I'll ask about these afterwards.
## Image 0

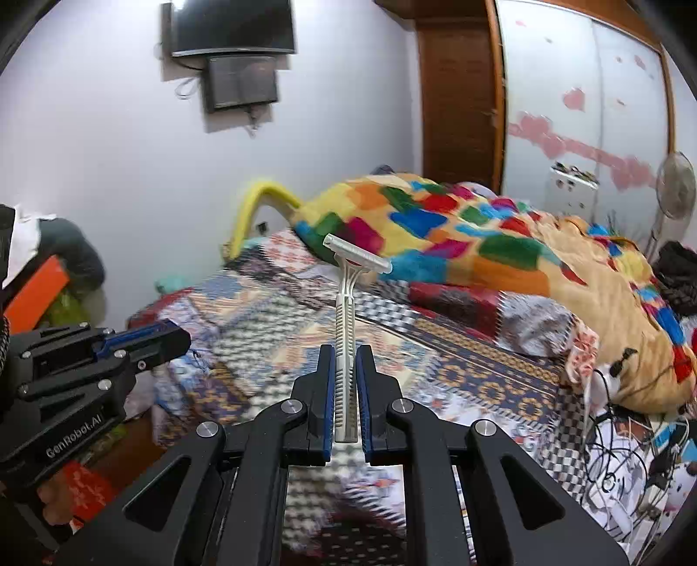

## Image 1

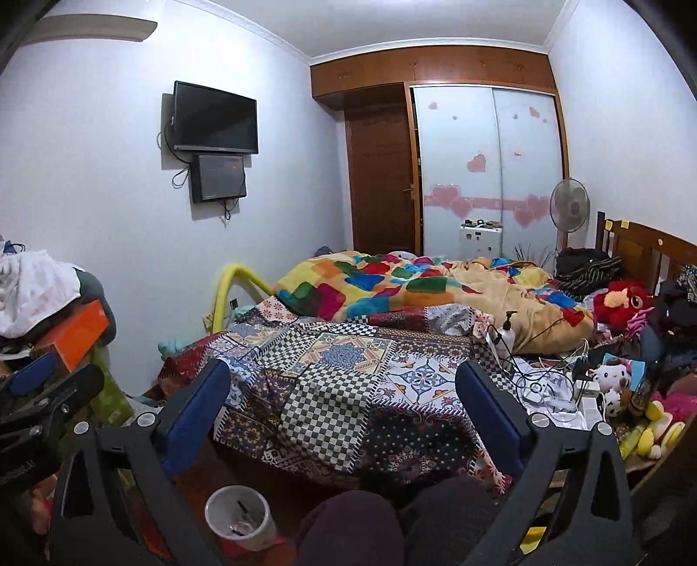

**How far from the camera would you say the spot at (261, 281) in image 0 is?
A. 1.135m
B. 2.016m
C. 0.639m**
C.

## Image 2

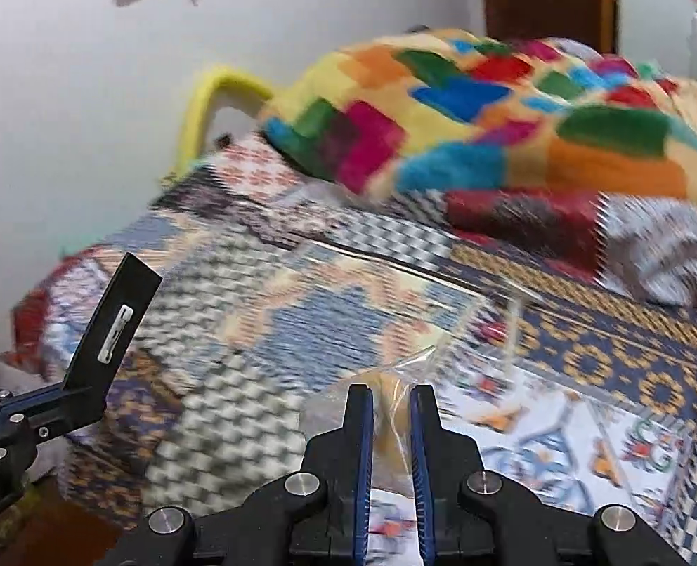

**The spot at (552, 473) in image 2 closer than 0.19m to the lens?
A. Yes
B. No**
B.

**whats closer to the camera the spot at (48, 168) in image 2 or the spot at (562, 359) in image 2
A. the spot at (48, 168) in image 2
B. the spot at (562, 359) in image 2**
B.

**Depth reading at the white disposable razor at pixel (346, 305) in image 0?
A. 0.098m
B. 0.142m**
B.

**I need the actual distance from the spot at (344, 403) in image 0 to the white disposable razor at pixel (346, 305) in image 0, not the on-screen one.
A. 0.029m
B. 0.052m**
B.

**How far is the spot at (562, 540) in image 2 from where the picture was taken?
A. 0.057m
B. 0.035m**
A.

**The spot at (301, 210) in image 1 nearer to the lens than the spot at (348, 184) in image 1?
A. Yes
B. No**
A.

